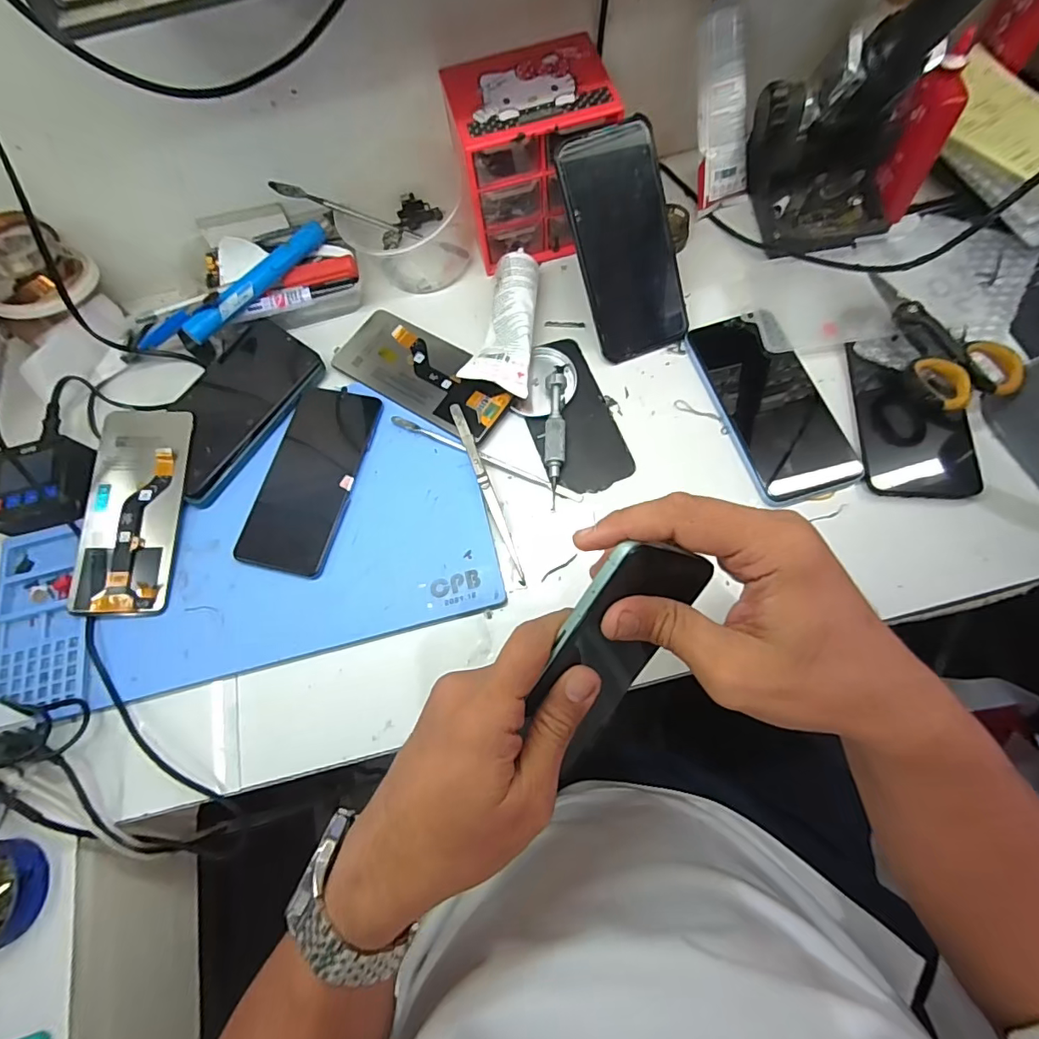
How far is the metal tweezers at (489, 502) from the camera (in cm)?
39.3
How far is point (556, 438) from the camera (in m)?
0.399
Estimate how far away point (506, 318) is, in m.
0.422
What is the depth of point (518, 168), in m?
0.391
